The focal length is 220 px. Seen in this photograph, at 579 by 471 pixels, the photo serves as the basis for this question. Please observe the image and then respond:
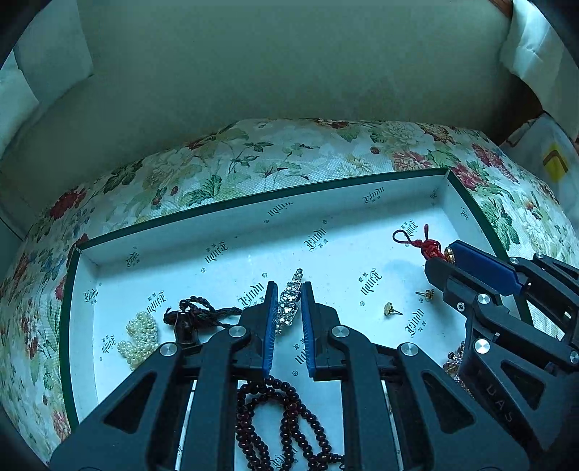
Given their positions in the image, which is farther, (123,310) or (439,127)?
(439,127)

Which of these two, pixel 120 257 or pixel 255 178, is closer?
pixel 120 257

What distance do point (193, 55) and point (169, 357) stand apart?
332 millimetres

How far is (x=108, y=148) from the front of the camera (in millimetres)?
258

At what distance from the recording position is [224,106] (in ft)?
0.94

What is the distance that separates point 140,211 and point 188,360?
0.630ft

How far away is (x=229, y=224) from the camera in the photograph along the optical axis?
14.9 centimetres

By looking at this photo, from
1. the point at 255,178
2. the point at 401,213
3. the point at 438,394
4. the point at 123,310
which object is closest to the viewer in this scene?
the point at 438,394

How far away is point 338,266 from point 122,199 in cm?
26.1

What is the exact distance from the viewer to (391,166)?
23.0 cm

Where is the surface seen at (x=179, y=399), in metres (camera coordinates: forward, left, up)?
(0.054, 0.038, -0.057)

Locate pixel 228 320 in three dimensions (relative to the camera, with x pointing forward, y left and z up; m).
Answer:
(0.128, 0.038, -0.054)

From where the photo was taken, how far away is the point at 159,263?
150mm

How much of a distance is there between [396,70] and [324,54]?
137 millimetres

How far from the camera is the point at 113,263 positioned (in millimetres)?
144

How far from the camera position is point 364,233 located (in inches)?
6.26

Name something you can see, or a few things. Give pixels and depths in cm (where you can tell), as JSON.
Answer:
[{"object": "dark braided cord", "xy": [195, 313]}, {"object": "dark red bead strand", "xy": [285, 431]}, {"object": "rhinestone strip", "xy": [290, 303], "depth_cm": 12.7}]

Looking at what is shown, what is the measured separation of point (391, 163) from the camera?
23.2cm
